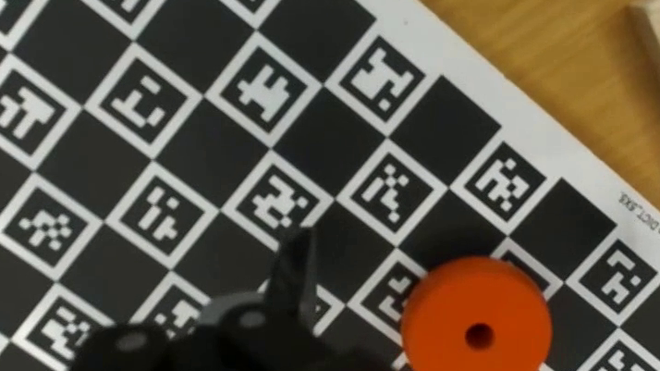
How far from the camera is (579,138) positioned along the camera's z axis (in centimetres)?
16.9

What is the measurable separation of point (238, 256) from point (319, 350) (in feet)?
0.224

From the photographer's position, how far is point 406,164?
0.165 metres

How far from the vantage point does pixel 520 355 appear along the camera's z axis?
0.166 meters

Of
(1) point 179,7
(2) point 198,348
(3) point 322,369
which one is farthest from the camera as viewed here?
(1) point 179,7

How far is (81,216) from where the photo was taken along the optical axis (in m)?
0.170

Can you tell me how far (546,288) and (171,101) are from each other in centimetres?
10.5

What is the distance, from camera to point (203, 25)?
0.516 feet

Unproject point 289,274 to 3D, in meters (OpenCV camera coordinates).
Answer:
(-0.008, 0.017, 0.133)

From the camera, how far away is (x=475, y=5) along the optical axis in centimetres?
16.0

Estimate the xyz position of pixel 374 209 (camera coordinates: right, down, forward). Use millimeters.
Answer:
(11, 6, 168)

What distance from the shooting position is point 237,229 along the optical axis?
0.170 metres

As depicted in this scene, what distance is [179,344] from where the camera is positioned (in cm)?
11.8

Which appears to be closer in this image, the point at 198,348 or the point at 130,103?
the point at 198,348

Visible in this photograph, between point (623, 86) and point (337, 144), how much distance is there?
7.3 centimetres

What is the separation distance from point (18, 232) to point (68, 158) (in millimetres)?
23

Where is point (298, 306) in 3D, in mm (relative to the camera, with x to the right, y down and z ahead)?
(-6, 22, 126)

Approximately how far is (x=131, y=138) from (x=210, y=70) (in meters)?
0.025

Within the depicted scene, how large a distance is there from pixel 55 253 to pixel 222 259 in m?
0.041

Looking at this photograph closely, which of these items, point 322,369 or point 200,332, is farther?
point 200,332

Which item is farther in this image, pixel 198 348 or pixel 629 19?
pixel 629 19

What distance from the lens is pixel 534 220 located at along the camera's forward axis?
168 mm

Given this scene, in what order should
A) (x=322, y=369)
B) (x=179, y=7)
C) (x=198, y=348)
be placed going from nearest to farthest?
(x=322, y=369)
(x=198, y=348)
(x=179, y=7)
